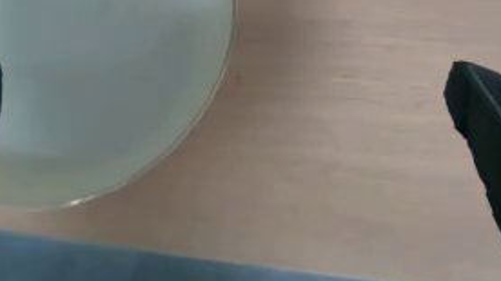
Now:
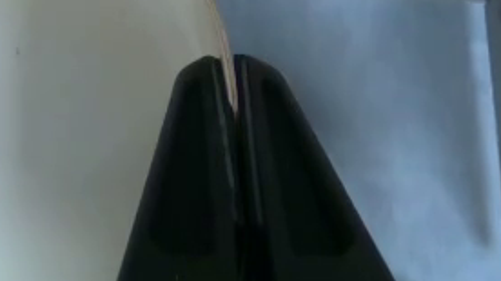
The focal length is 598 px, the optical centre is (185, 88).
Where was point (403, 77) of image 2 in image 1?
out of view
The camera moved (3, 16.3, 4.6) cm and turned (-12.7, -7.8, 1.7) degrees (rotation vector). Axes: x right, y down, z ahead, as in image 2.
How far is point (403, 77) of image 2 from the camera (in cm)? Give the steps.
Same point in image 1: out of view, so can't triangulate
Depth ≈ 87.2 cm
